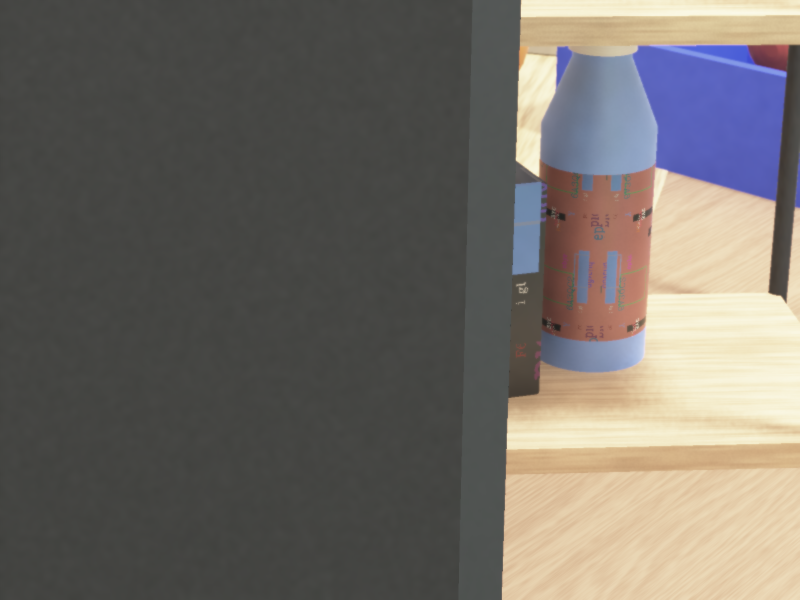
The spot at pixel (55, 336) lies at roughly 54.1 centimeters from the camera.
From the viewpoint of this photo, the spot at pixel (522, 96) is 136.9 centimeters away.
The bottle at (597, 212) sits 85.4 centimeters from the camera.
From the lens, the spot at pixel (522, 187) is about 82.0 centimeters away.
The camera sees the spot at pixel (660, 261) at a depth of 105.5 centimeters.
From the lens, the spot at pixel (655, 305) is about 96.1 centimeters away.
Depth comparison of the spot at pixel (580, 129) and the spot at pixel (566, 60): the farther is the spot at pixel (566, 60).
